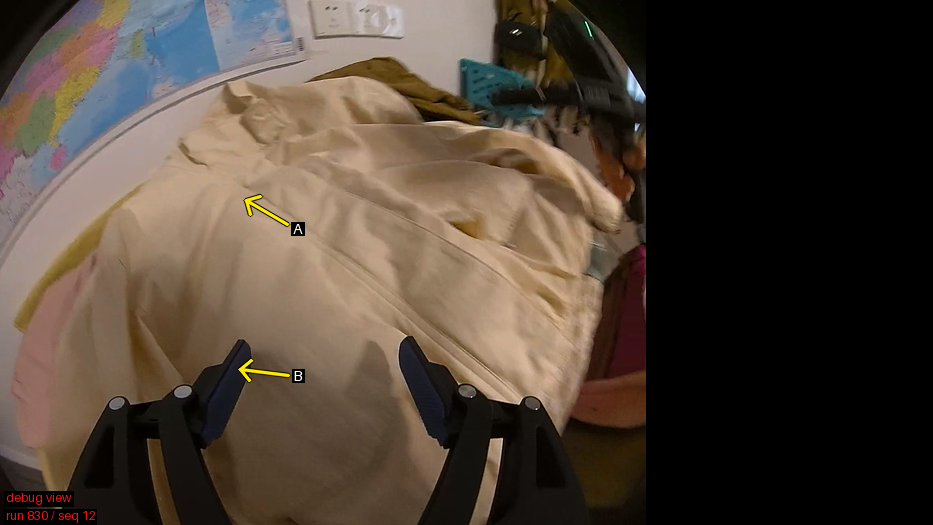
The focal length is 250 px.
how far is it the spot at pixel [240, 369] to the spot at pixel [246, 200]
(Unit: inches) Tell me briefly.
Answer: I'd say 7.5 inches.
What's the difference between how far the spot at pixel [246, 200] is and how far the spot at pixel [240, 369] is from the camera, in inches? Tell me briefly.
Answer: Approximately 5.7 inches.
